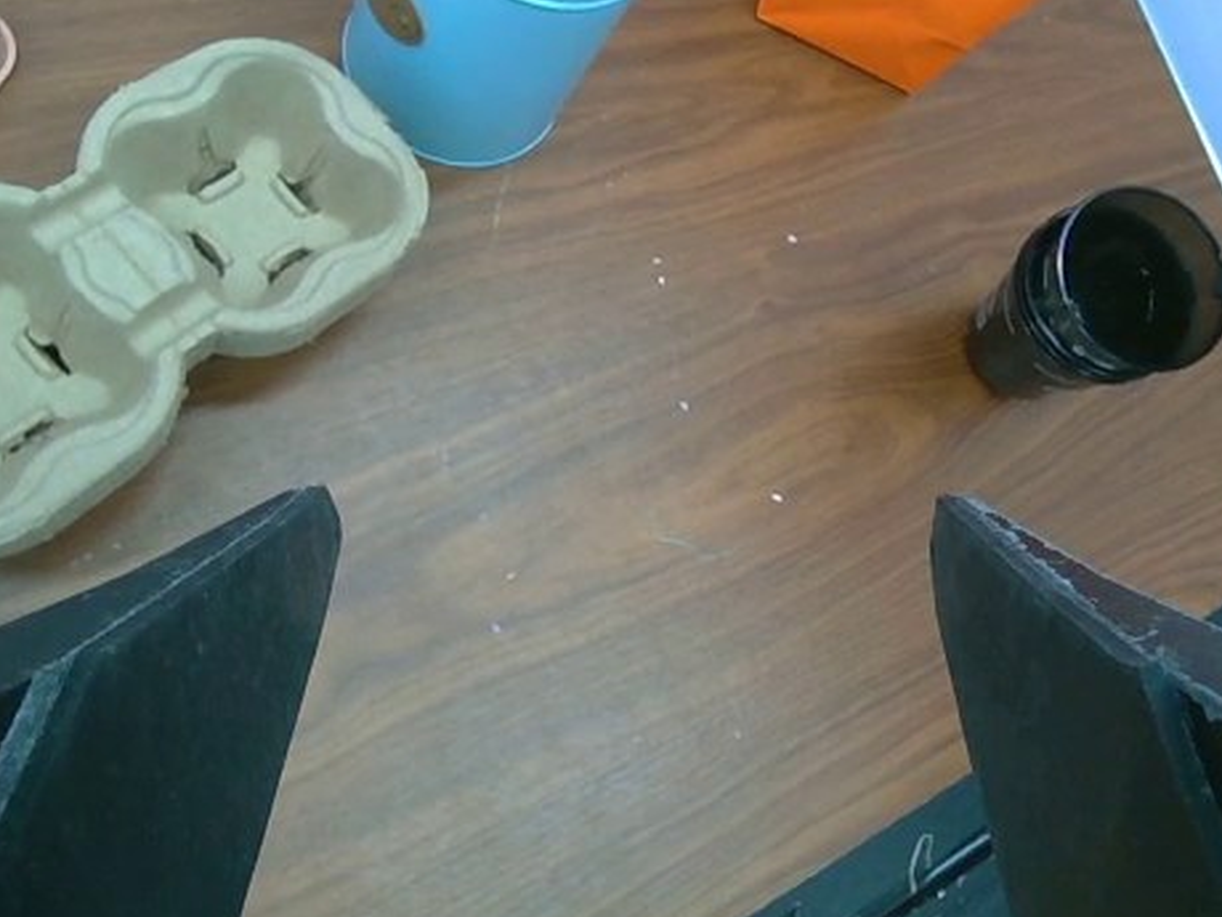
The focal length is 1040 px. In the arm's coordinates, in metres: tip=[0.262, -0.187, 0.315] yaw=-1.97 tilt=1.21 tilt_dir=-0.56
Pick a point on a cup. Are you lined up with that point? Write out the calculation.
Cup: at (471, 41)
Going straight down, the gripper lands at: (352, 638)
Offset right in the picture ≈ 0.008 m
Offset up in the picture ≈ 0.214 m
Picture right, in the arm's axes = (cos(yaw), sin(yaw)) = (cos(-1.97), sin(-1.97)) = (-0.389, -0.921)
Picture up, in the arm's axes = (-sin(yaw), cos(yaw)) = (0.921, -0.389)
Move = offset right · picture right + offset up · picture up = 0.008 · (-0.389, -0.921) + 0.214 · (0.921, -0.389) = (0.194, -0.091) m
Goal = tip + move = (0.262, -0.187) + (0.194, -0.091) = (0.456, -0.278) m
Length of the move = √(0.194² + (-0.091)²) = 0.214 m
Lined up (within 0.02 m)? 0.214 ≥ 0.02, so no
